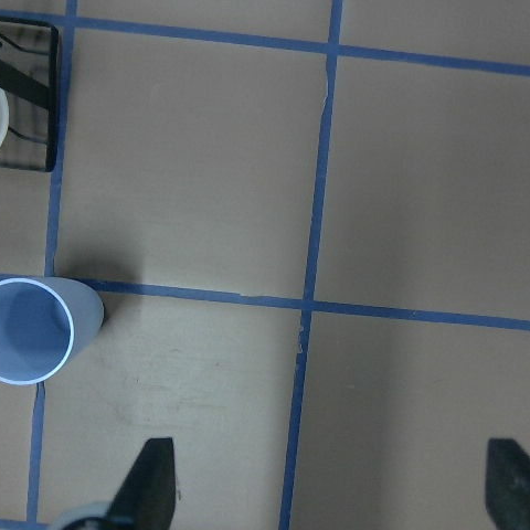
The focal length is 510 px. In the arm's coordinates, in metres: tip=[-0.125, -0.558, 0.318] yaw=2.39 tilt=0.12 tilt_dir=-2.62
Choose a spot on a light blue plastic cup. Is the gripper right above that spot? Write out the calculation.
Light blue plastic cup: at (30, 325)
Where the gripper would land: (291, 327)
Offset right in the image ≈ -0.229 m
Offset up in the image ≈ 0.011 m
Image right, in the arm's axes = (cos(yaw), sin(yaw)) = (cos(2.39), sin(2.39)) = (-0.731, 0.683)
Image up, in the arm's axes = (-sin(yaw), cos(yaw)) = (-0.683, -0.731)
Move = offset right * image right + offset up * image up = -0.229 * (-0.731, 0.683) + 0.011 * (-0.683, -0.731) = (0.160, -0.164) m
New position = tip + move = (-0.125, -0.558) + (0.160, -0.164) = (0.035, -0.722) m
Distance to move = sqrt(0.160^2 + (-0.164)^2) = 0.229 m
Lined up (within 0.02 m)? 0.229 >= 0.02, so no
